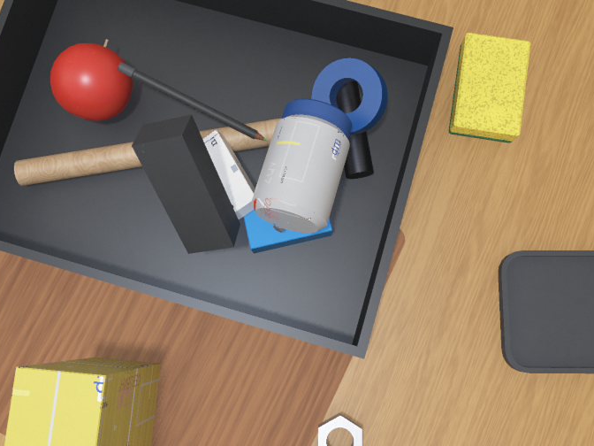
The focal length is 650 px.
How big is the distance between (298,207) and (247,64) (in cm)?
20.9

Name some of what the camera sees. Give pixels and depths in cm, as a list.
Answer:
- pen (189, 101): 60.1 cm
- block (187, 183): 51.0 cm
- sponge (490, 88): 62.2 cm

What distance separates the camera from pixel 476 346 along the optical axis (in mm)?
610

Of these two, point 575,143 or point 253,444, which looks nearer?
point 253,444

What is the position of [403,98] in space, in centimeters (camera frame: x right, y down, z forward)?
(10.5, -12.3, 64.8)

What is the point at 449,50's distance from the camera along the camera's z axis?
0.658 meters

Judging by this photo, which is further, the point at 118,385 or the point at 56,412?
the point at 118,385

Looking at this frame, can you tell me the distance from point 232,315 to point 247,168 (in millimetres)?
161

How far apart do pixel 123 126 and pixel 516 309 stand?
418mm

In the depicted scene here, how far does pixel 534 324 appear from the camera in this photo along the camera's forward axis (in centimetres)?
61.0

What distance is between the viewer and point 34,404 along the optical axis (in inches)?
17.46

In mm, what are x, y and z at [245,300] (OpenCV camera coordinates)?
(-49, 73, 619)

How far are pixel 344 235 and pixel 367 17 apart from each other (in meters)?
0.201

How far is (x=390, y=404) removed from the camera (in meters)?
0.603

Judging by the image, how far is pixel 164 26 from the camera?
66.5cm

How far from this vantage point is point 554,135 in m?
0.641

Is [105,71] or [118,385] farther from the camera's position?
[105,71]

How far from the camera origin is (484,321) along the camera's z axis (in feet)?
2.014
